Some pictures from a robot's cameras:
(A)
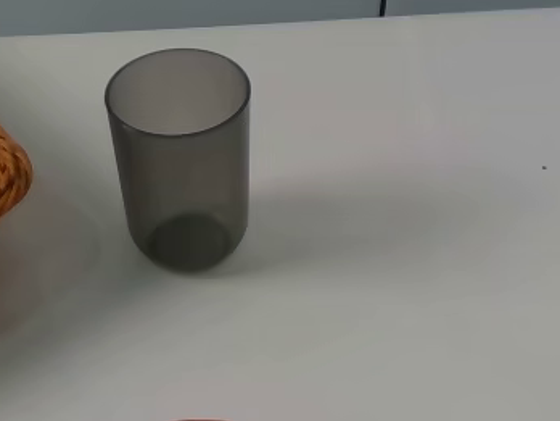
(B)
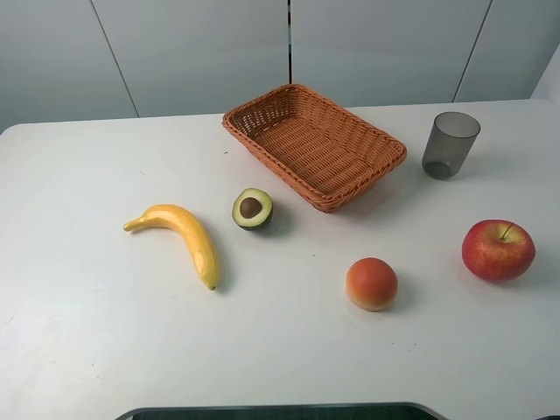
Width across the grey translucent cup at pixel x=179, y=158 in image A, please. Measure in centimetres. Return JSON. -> {"answer_cm": 6.4}
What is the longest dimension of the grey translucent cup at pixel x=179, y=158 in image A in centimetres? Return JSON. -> {"answer_cm": 11.2}
